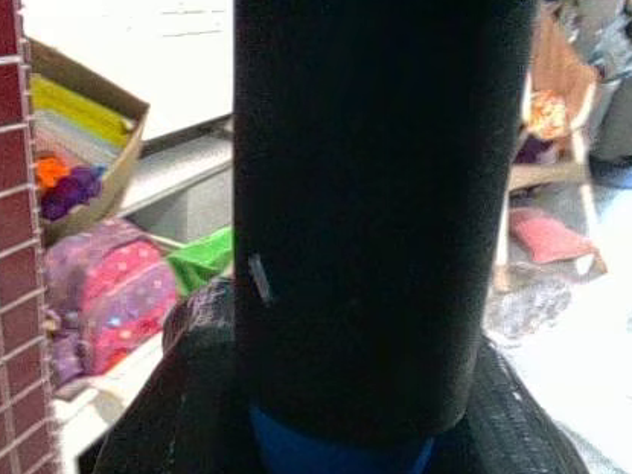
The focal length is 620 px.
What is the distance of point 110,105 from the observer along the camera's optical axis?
101.7cm

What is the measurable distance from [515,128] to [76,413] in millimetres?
796

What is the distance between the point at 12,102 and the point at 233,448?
1.609ft

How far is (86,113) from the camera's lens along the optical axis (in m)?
1.003

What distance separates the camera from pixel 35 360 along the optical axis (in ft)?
1.876

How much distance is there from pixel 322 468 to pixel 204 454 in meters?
0.011

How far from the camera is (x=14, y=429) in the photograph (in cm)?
56.7

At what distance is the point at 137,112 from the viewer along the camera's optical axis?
1.021 metres

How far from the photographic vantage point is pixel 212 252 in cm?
103.2

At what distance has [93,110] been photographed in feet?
3.299

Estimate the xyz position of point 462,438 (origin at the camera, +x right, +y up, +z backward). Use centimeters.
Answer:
(1.5, -2.0, -6.3)

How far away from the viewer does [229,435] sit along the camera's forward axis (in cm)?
5.8

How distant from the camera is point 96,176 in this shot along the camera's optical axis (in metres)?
0.822

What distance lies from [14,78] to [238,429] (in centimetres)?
48.9

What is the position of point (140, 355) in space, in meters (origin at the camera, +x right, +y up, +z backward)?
(-0.247, -0.167, -0.848)

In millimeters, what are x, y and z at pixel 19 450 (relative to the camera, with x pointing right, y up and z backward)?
(-294, -211, -583)

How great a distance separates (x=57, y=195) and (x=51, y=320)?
175 mm
